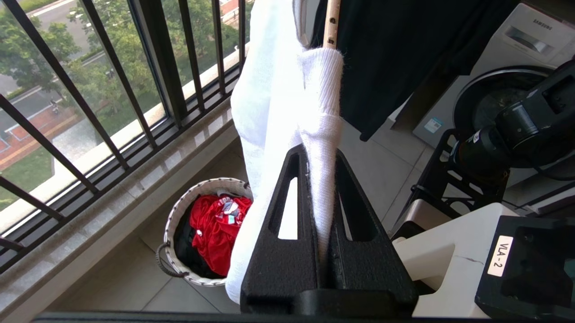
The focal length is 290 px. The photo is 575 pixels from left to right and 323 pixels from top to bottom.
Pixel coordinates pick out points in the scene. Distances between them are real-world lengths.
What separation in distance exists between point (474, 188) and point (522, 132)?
13.1 cm

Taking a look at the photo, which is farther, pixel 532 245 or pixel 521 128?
pixel 521 128

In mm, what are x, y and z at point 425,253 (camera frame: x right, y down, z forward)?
(163, 103, 338)

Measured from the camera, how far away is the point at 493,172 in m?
0.496

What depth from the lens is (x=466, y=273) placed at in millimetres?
247

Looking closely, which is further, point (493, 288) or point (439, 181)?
point (439, 181)

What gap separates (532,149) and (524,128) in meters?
0.038

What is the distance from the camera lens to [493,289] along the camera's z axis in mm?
212

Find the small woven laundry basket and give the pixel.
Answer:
[173,224]

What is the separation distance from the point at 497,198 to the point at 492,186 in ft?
0.075

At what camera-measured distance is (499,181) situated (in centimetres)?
51.5

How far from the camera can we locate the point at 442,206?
49.4 centimetres

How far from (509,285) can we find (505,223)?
0.188ft

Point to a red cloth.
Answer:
(215, 229)

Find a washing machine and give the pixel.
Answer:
(508, 67)

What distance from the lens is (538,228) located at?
22.4 cm

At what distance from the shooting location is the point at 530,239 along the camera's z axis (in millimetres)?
227

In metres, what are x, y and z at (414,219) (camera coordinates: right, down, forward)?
(0.206, 0.086, 0.463)

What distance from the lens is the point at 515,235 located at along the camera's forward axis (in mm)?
230

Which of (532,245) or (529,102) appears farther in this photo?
(529,102)
